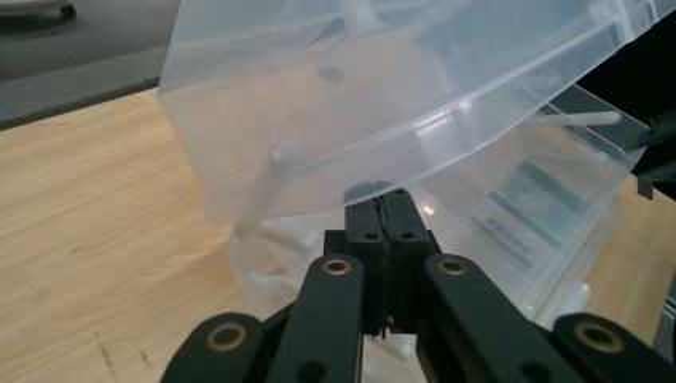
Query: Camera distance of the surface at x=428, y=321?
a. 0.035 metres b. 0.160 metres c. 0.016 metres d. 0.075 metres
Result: d. 0.075 metres
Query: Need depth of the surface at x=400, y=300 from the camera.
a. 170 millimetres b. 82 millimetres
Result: b. 82 millimetres
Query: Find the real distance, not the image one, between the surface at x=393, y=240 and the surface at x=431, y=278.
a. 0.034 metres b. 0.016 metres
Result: b. 0.016 metres
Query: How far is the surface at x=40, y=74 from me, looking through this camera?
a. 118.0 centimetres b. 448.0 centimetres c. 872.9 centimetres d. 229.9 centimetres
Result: a. 118.0 centimetres
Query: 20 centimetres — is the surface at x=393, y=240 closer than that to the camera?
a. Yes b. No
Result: a. Yes
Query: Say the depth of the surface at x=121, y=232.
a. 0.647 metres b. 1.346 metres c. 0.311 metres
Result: c. 0.311 metres
